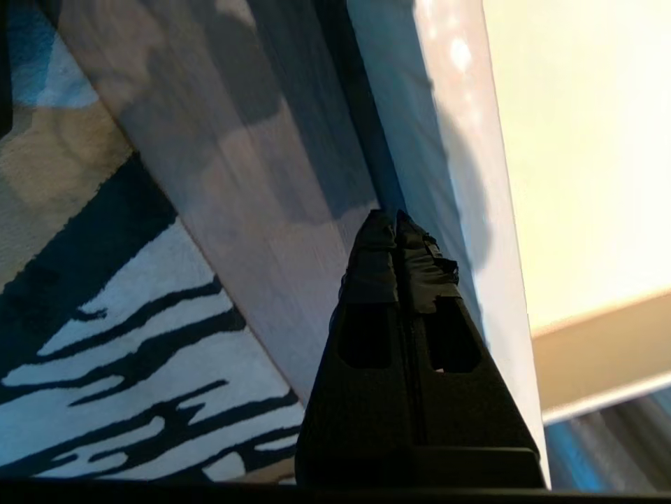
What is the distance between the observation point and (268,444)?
803mm

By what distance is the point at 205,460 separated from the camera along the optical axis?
31.34 inches

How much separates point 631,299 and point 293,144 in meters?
0.39

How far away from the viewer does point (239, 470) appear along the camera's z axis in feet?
2.69

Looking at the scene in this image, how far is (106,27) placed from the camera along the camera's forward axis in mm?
466

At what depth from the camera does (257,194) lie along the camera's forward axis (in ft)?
1.89

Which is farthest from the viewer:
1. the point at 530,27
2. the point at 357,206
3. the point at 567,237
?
the point at 357,206

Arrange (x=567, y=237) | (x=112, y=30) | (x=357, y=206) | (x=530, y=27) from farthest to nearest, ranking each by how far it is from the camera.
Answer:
(x=357, y=206) > (x=112, y=30) > (x=567, y=237) > (x=530, y=27)

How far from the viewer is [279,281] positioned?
25.24 inches

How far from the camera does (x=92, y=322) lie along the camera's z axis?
62.6 centimetres

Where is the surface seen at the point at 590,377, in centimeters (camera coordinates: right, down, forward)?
(17.7, 8.7, 30.3)

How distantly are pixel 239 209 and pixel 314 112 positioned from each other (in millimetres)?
156

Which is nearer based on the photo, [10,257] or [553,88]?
[553,88]

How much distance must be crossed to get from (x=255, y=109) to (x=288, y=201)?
121mm

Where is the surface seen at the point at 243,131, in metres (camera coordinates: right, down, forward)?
(-0.109, -0.143, 0.536)

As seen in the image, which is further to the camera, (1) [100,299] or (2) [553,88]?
(1) [100,299]

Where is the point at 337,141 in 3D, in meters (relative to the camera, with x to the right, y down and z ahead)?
(0.002, -0.137, 0.557)

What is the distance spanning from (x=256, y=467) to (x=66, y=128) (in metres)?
0.64

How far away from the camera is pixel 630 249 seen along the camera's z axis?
1.017ft

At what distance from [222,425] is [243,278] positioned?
29.6 cm

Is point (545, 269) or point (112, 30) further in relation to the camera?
point (112, 30)

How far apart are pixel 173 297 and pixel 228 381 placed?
0.18m

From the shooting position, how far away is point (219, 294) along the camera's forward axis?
0.63 meters
